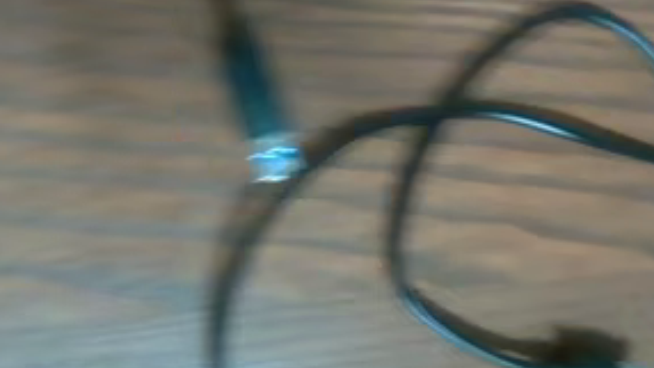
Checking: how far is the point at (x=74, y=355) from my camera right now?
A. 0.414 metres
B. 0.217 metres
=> B
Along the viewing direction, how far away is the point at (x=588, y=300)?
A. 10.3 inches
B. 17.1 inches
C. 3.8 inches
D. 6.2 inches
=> A
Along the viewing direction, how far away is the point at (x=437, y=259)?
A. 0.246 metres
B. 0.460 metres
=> A
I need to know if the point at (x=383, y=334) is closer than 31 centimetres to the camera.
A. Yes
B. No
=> A
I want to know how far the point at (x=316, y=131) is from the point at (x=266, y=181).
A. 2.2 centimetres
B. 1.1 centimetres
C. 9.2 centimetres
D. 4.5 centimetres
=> A
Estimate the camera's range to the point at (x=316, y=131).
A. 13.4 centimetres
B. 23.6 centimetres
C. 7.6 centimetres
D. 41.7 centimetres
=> B
